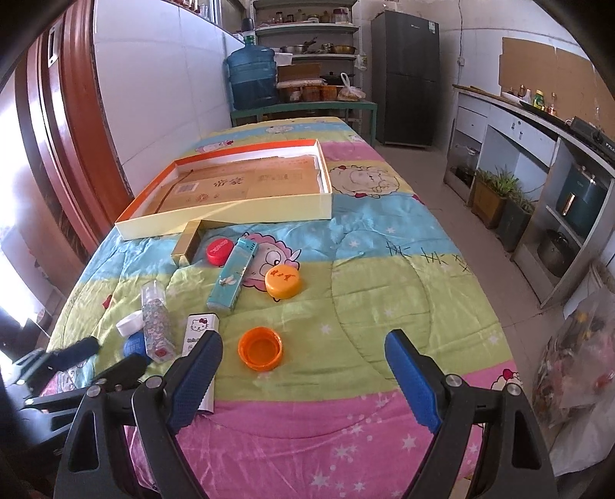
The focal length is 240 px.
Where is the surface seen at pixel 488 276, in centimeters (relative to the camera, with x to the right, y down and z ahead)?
(83.7, 4.2, 84.2)

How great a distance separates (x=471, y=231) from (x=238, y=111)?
4.801ft

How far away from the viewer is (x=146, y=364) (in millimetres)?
142

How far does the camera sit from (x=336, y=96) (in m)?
1.080

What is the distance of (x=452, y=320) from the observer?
0.164 meters

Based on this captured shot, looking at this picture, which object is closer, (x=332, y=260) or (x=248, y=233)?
(x=332, y=260)

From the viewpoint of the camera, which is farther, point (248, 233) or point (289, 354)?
point (248, 233)

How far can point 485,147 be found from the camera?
927 mm

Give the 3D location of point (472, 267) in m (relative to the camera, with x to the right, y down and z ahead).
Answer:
(0.769, -0.001, 0.889)

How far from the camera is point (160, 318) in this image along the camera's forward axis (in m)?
0.161

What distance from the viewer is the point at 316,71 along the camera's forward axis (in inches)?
40.29

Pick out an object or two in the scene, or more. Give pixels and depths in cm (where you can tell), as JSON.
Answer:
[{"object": "upturned orange cap", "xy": [260, 348], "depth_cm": 16.0}, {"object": "gold box", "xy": [188, 244], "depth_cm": 22.7}, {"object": "water jug", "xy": [252, 77]}, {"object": "teal lighter box", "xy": [233, 273], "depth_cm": 20.1}, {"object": "yellow-orange cap", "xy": [283, 282], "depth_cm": 19.1}, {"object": "shallow orange-rimmed cardboard tray", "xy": [231, 221], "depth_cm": 26.2}]

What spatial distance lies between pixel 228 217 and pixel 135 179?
341 millimetres

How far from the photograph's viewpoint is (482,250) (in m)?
0.956

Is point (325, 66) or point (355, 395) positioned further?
point (325, 66)

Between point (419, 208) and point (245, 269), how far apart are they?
230 millimetres

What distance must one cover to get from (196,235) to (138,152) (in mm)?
368

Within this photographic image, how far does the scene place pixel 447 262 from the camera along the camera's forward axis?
20.8 centimetres
